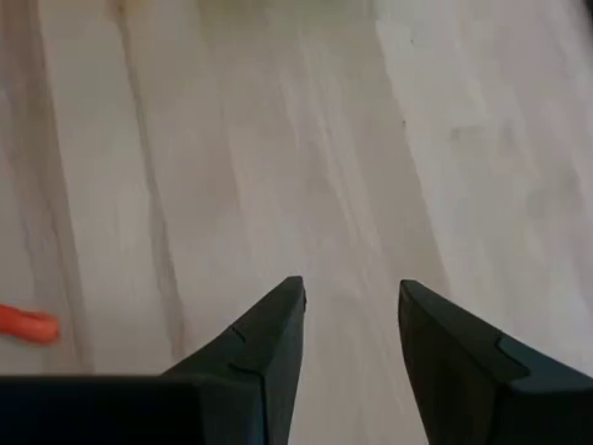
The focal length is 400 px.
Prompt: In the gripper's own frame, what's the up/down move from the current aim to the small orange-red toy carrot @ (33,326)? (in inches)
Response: down by 2.2

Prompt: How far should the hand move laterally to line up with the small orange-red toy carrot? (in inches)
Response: left by 5.7

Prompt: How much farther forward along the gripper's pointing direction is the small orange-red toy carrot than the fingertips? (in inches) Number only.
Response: 2.5

